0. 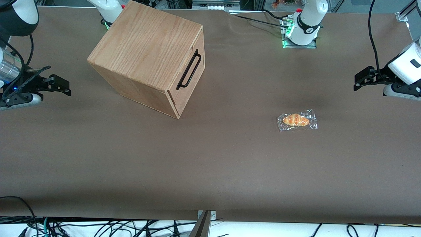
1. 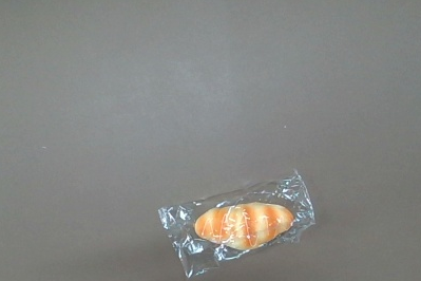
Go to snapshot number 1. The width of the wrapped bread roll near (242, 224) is 6.3 cm.
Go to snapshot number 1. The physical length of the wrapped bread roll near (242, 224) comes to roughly 13.4 cm.
